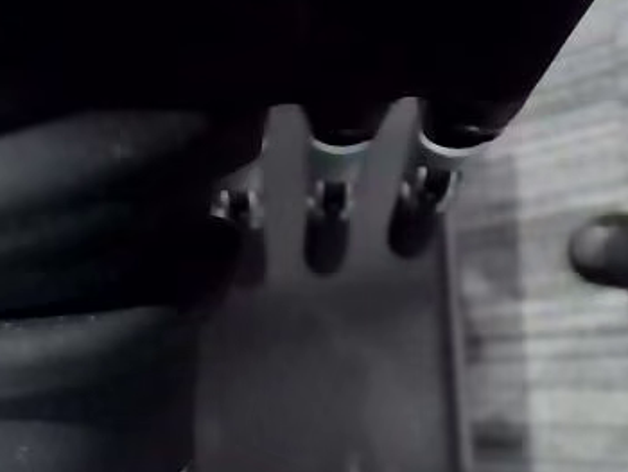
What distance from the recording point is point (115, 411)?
6.2 cm

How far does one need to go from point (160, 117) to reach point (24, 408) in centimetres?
3.5

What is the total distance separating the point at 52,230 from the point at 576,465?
60.8 cm

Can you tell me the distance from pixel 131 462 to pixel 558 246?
557 millimetres

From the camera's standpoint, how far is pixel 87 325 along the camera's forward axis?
57 millimetres

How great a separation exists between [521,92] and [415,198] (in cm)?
7.5

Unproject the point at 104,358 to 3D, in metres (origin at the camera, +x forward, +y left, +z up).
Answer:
(0.057, 0.023, -0.013)

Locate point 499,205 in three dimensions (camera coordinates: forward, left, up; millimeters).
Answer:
(589, -192, 29)

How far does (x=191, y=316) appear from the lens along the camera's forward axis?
0.214 feet

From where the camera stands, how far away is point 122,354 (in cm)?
5.8

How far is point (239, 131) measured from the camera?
0.06m

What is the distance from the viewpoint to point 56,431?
5.9cm

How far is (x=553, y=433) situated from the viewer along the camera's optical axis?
54.5 centimetres

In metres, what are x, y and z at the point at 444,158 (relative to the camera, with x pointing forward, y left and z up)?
(0.140, -0.032, 0.018)

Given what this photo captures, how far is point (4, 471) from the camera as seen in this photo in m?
0.06

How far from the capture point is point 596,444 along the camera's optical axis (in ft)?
1.73

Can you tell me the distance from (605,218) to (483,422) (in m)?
0.24

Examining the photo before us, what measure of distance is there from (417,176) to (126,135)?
121 millimetres
